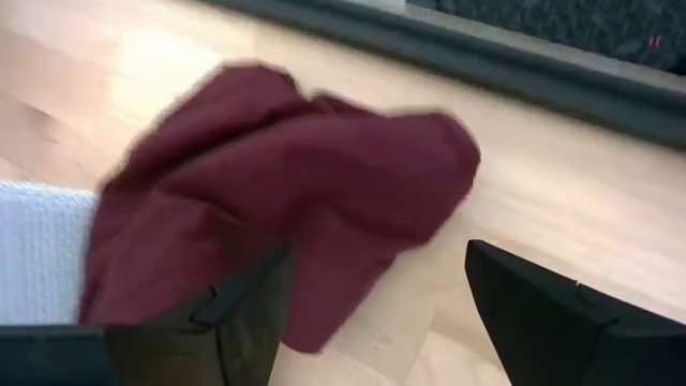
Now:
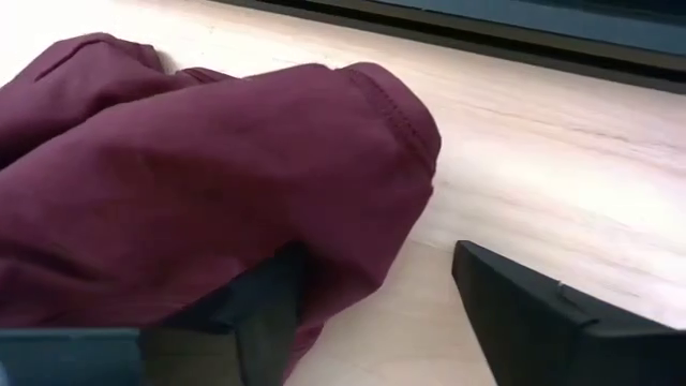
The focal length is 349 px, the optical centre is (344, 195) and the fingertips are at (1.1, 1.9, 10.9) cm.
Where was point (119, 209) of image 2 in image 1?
[285, 181]
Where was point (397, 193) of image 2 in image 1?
[448, 190]
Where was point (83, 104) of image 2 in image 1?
[261, 115]
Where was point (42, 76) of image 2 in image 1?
[230, 92]
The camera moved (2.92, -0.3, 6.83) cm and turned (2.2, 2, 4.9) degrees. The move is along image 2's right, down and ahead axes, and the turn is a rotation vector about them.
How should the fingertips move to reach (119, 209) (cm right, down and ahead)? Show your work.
In image 1: (285, 181)
Lens distortion: small
Without the rotation = (285, 181) rotated by (-2.2, -2, -4.9) degrees = (272, 200)
Shift in x = 272 - 119 = 153 px
Pixels from centre = 272 - 344 = -72 px
Depth = (focal length * move right - pixels from centre * move ahead) / shift = (349 * 2.92 - (-72) * 6.83) / 153 = (1019.08 - (-491.76)) / 153 = 1510.84 / 153 = 9.9 cm
Right of the camera = (x - centre x) * depth / focal length = (119 - 344) * 9.9 / 349 = -6.4 cm
Down from the camera = (y - centre y) * depth / focal length = (209 - 195) * 9.9 / 349 = 0.4 cm
Offset = (right, down, depth) - fingertips = (-6.4, 0.4, 9.9) - (1.1, 1.9, 10.9) = (-7.5, -1.5, -1.0) cm
Between the fingers? no
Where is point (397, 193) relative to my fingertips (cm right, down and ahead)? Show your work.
In image 1: (448, 190)
Lens distortion: small
Without the rotation = (448, 190) rotated by (-2.2, -2, -4.9) degrees = (435, 195)
Shift in x = 435 - 397 = 38 px
Pixels from centre = 435 - 344 = 91 px
Depth = (focal length * move right - pixels from centre * move ahead) / shift = (349 * 2.92 - 91 * 6.83) / 38 = (1019.08 - 621.53) / 38 = 397.55 / 38 = 10.5 cm
Right of the camera = (x - centre x) * depth / focal length = (397 - 344) * 10.5 / 349 = 1.6 cm
Down from the camera = (y - centre y) * depth / focal length = (193 - 195) * 10.5 / 349 = -0.1 cm
Offset = (right, down, depth) - fingertips = (1.6, -0.1, 10.5) - (1.1, 1.9, 10.9) = (0.5, -2.0, -0.4) cm
Between the fingers? no
